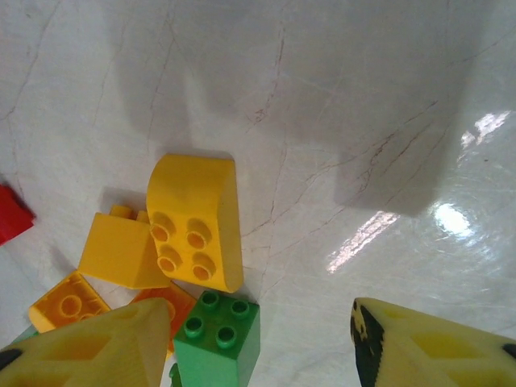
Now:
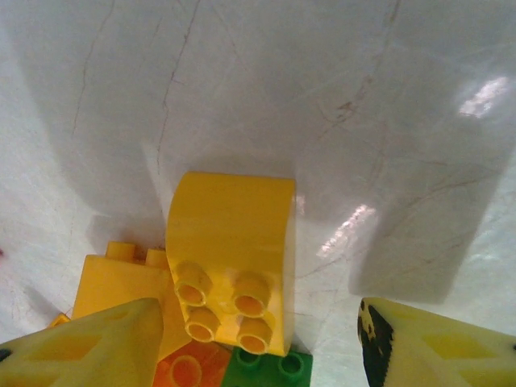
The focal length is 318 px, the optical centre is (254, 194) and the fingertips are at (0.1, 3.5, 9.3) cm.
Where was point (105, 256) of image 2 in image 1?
[108, 214]
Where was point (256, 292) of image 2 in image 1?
[201, 232]
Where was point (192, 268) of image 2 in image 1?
[162, 216]
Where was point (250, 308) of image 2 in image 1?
[198, 244]
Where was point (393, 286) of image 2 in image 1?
[306, 243]
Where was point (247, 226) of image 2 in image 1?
[197, 188]
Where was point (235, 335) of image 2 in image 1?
[190, 267]
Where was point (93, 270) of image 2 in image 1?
[99, 224]
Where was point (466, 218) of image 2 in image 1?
[344, 189]
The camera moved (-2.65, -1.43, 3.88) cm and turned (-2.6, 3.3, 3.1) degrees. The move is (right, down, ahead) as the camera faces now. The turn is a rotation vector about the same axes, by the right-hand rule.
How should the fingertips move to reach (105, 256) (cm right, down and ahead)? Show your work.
In image 1: (108, 214)
Lens distortion: small
Corrected for the turn = (108, 214) rotated by (2.6, -3.3, -3.1) degrees = (87, 208)
Disparity in y = 208 - 256 = -48 px
Pixels from centre = 208 - 194 = 14 px
Depth = (focal length × move down - pixels from centre × move ahead) / disparity = (318 × (-1.43) - 14 × 3.88) / (-48) = (-454.74 - 54.32) / (-48) = -509.06 / (-48) = 10.6 cm
Right of the camera = (x - centre x) × depth / focal length = (105 - 254) × 10.6 / 318 = -5.0 cm
Down from the camera = (y - centre y) × depth / focal length = (256 - 194) × 10.6 / 318 = 2.1 cm
Offset = (right, down, depth) - fingertips = (-5.0, 2.1, 10.6) - (0.1, 3.5, 9.3) = (-5.1, -1.4, 1.3) cm
Between the fingers? no
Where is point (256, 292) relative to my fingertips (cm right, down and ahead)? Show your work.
In image 1: (201, 232)
Lens distortion: small
Corrected for the turn = (201, 232) rotated by (2.6, -3.3, -3.1) degrees = (184, 221)
Disparity in x = 184 - 256 = -72 px
Pixels from centre = 184 - 254 = -70 px
Depth = (focal length × move right - pixels from centre × move ahead) / disparity = (318 × (-2.65) - (-70) × 3.88) / (-72) = (-842.7 - (-271.6)) / (-72) = -571.1 / (-72) = 7.9 cm
Right of the camera = (x - centre x) × depth / focal length = (256 - 254) × 7.9 / 318 = 0.0 cm
Down from the camera = (y - centre y) × depth / focal length = (292 - 194) × 7.9 / 318 = 2.4 cm
Offset = (right, down, depth) - fingertips = (0.0, 2.4, 7.9) - (0.1, 3.5, 9.3) = (-0.1, -1.1, -1.4) cm
Between the fingers? maybe
